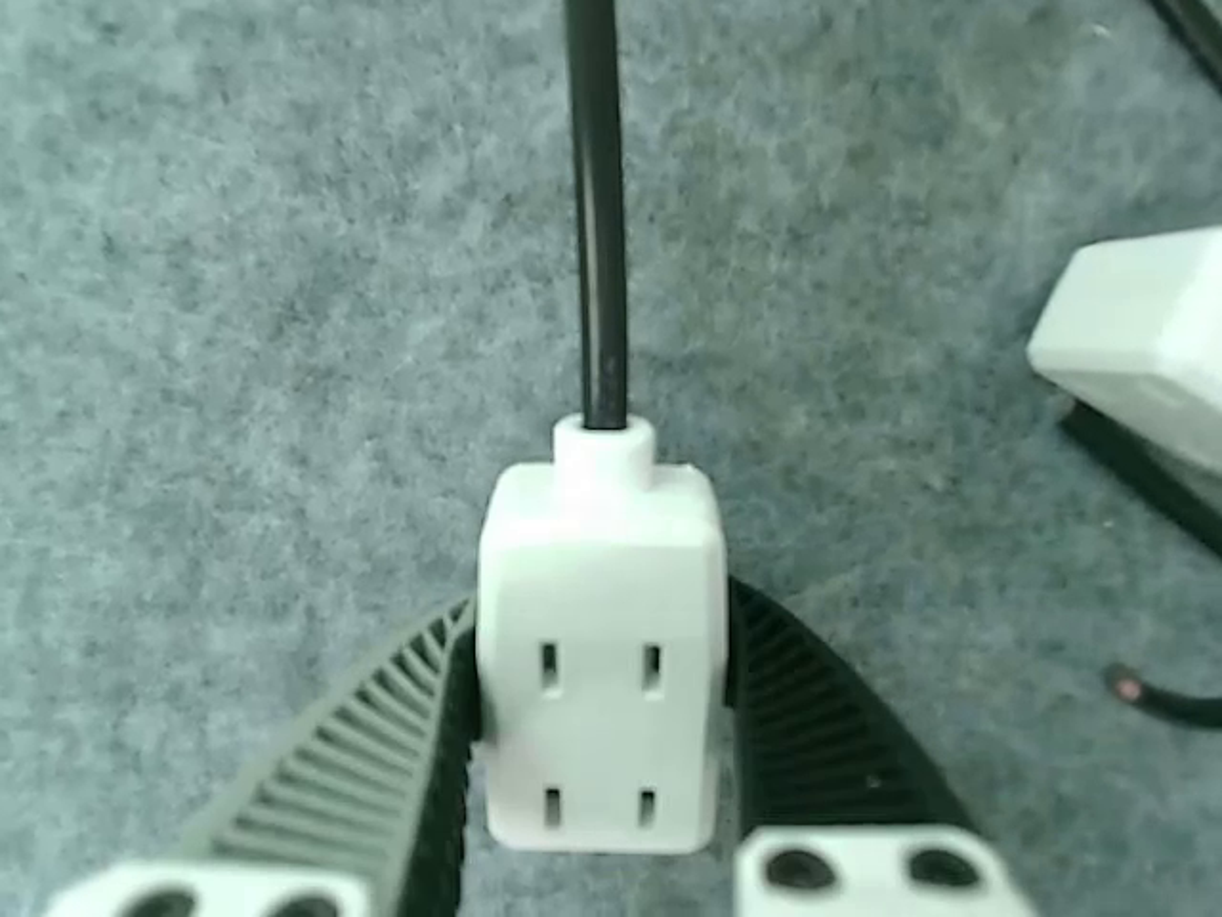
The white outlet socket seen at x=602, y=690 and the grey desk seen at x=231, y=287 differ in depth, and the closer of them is the white outlet socket.
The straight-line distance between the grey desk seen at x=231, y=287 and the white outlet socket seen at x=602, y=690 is 8.4 cm.
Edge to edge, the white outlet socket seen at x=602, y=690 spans 3.0 cm.
